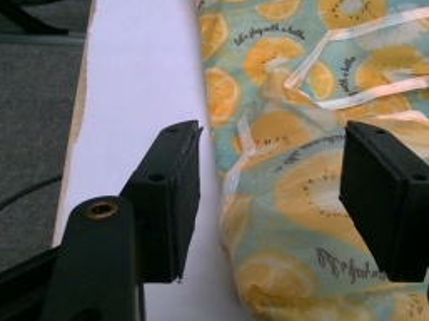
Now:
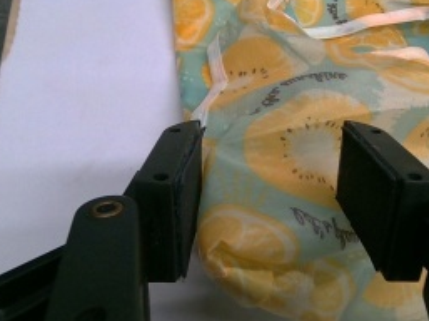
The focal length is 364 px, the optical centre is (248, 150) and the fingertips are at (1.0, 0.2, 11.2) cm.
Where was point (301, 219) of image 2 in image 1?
[323, 260]
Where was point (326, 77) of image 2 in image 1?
[337, 139]
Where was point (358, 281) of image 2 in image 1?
[378, 319]
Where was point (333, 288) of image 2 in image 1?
out of view
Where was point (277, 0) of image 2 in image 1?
[293, 80]
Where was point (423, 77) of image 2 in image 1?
[422, 134]
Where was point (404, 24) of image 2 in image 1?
[409, 92]
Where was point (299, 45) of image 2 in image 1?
[314, 116]
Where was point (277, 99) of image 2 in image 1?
[297, 159]
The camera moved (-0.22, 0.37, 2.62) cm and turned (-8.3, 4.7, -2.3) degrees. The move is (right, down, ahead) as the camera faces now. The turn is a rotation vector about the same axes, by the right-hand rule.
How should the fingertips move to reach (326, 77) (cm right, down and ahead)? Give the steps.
Match in image 1: (337, 139)
Lens distortion: small
Corrected for the turn = (337, 139) rotated by (8.3, -4.7, 2.3) degrees = (308, 89)
Parallax in x = 308 − 326 = -18 px
Pixels from centre = 308 − 248 = 60 px
Depth = (focal length × move right − pixels from centre × move ahead) ÷ parallax = (364 × (-0.22) − 60 × 2.62) ÷ (-18) = (-80.08 − 157.2) ÷ (-18) = -237.28 ÷ (-18) = 13.2 cm
Right of the camera = (x − centre x) × depth ÷ focal length = (326 − 248) × 13.2 ÷ 364 = 2.8 cm
Down from the camera = (y − centre y) × depth ÷ focal length = (77 − 150) × 13.2 ÷ 364 = -2.6 cm
From the fingertips = (right, down, depth) − fingertips = (2.8, -2.6, 13.2) − (1.0, 0.2, 11.2) = (1.8, -2.8, 2.0) cm
Between the fingers? no
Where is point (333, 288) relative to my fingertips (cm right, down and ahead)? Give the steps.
Match in image 1: out of view, so can't triangulate
Estimated depth ≈ 10.1 cm
Right of the camera = (x − centre x) × depth ÷ focal length = (333 − 248) × 10.1 ÷ 364 = 2.4 cm
Down from the camera = (y − centre y) × depth ÷ focal length = (288 − 150) × 10.1 ÷ 364 = 3.8 cm
From the fingertips = (right, down, depth) − fingertips = (2.4, 3.8, 10.1) − (1.0, 0.2, 11.2) = (1.4, 3.6, -1.1) cm
Between the fingers? no
